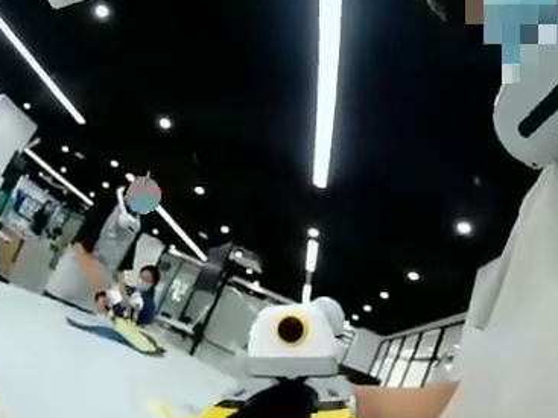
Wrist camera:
Question: Could you estimate how far the table at pixel (63, 382) is from the camera?
Answer: In camera coordinates, the table at pixel (63, 382) has a depth of 0.49 metres.

Question: How far away from the viewer does the surface at (41, 370) sit?
Answer: The surface at (41, 370) is at a depth of 0.48 metres.

Question: At what distance from the camera does the surface at (12, 233) appear?
Answer: The camera is separated from the surface at (12, 233) by 3.32 metres.

Question: Depth to the surface at (204, 108), please.
Answer: The z-distance from the camera to the surface at (204, 108) is 3.19 metres.

Question: Find the depth of the surface at (271, 72).
Answer: The distance between the camera and the surface at (271, 72) comes out to 2.50 metres.

Question: Depth estimate for the surface at (166, 415), please.
Answer: From the viewpoint of this photo, the surface at (166, 415) is 0.63 metres away.

Question: Which has the larger distance to the camera, the surface at (93, 98) or the surface at (292, 63)?
Answer: Of the surface at (93, 98) and the surface at (292, 63), the one farther from the camera is the surface at (93, 98).

Question: What is the direct line distance between the table at pixel (63, 382) and the surface at (12, 233)?
Answer: In the real scene, the table at pixel (63, 382) and the surface at (12, 233) are separated by 4.25 metres, point to point.

